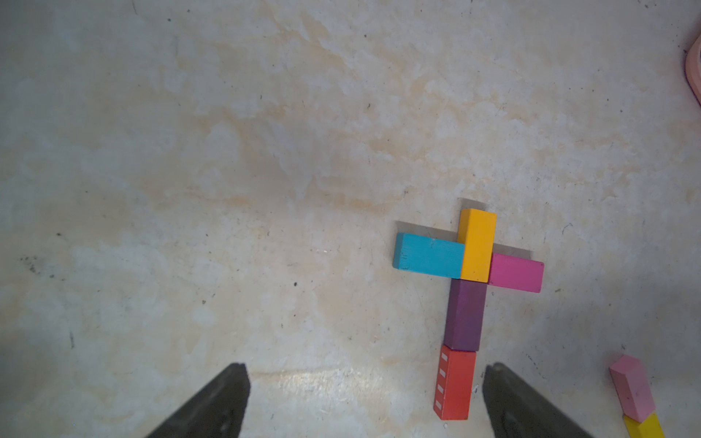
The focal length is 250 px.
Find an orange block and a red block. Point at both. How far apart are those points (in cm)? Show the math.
Orange block: pixel (477, 245), depth ≈ 21.9 cm
Red block: pixel (455, 382), depth ≈ 21.5 cm
Offset in the image plane ≈ 11.5 cm
Depth offset = 21.9 − 21.5 = 0.4 cm
Straight-line distance = √(offset in the image plane² + depth offset²) = √(11.5² + 0.4²) = 11.5 cm
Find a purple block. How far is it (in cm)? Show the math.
Pixel: (466, 315)
Edges: (447, 313), (482, 318)
Size in the image = √((482 − 447)² + (318 − 313)²) = 35 px
Physical size ≈ 3.1 cm
Distance from the camera = focal length × physical size / size in the image = 250 × 3.1 / 35 = 22.1 cm
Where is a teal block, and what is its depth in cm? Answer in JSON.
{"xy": [428, 254], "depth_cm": 20.9}
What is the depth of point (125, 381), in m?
0.17
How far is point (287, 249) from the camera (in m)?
0.20
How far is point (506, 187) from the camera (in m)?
0.24
